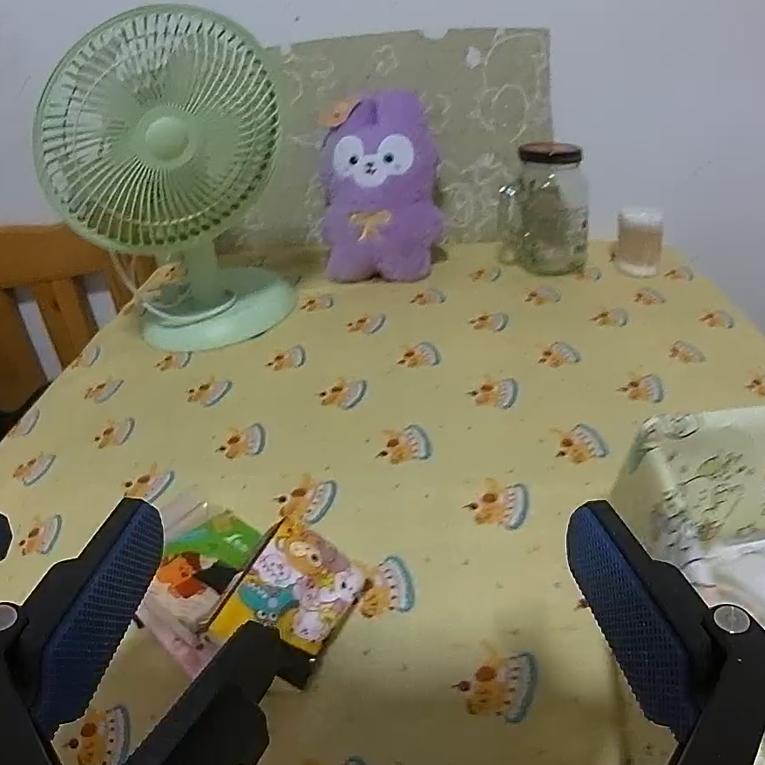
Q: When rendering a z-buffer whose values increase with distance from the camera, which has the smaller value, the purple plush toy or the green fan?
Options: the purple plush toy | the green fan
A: the green fan
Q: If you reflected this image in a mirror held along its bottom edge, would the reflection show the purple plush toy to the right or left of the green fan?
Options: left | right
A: right
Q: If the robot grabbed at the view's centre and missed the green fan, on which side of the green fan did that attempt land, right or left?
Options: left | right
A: right
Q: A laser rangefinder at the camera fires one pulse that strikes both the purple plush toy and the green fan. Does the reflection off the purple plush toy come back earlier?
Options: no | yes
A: no
